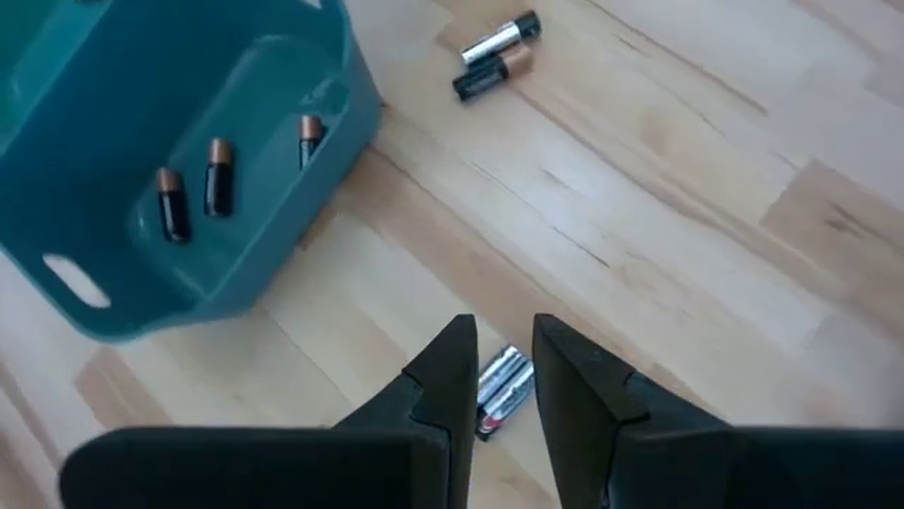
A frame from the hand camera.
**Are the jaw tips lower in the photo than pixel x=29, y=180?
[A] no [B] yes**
[B]

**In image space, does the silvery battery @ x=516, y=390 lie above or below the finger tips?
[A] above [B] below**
[B]

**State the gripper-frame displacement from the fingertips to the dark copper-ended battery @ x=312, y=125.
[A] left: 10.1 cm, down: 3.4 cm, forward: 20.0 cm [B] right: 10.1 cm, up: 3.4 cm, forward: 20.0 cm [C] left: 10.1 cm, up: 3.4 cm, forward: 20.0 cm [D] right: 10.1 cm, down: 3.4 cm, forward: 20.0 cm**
[C]

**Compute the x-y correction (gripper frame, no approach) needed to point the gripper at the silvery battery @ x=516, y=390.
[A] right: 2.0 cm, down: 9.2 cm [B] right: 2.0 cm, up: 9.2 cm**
[A]

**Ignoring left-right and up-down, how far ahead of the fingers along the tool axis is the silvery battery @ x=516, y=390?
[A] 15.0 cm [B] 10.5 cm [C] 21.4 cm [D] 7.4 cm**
[B]

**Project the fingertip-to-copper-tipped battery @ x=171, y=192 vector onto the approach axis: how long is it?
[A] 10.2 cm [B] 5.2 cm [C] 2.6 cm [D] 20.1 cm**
[D]

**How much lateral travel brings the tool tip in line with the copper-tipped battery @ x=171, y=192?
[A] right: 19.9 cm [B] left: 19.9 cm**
[B]

